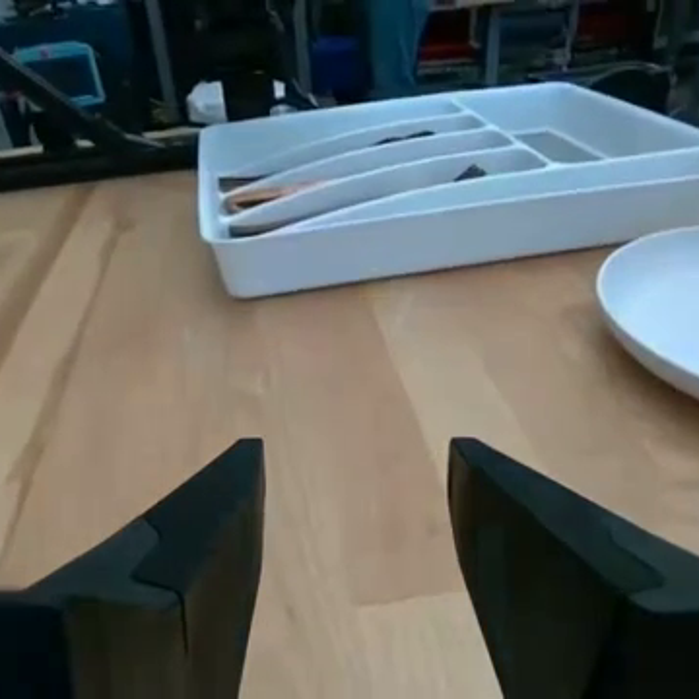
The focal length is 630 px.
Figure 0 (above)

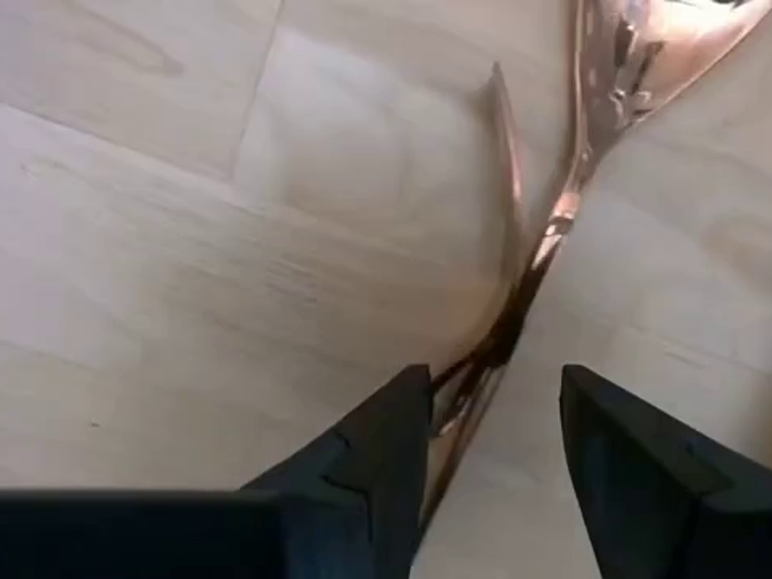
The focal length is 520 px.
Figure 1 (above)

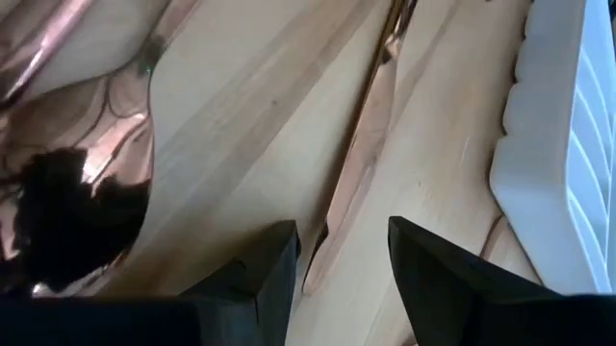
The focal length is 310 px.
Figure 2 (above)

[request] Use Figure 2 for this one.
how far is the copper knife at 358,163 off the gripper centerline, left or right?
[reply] 0.009 m right.
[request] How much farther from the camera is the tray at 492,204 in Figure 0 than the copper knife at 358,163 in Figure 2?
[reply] 0.277 m.
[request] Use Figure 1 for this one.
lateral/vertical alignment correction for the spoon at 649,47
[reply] 0.031 m right and 0.066 m up.
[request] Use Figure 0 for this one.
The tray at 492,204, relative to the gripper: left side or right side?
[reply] Right.
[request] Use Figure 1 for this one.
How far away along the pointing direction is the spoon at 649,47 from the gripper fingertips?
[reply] 0.023 m.
